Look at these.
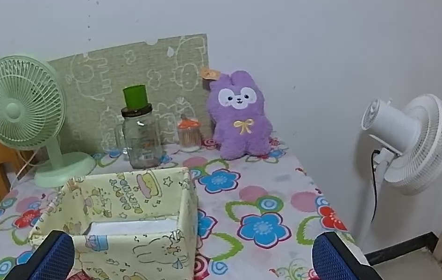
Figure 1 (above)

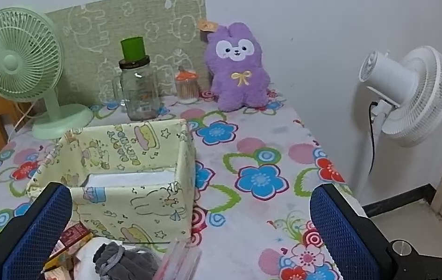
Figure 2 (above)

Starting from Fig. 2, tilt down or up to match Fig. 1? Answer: up
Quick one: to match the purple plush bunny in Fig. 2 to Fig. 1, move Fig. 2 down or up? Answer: down
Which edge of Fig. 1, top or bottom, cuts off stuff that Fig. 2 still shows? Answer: bottom
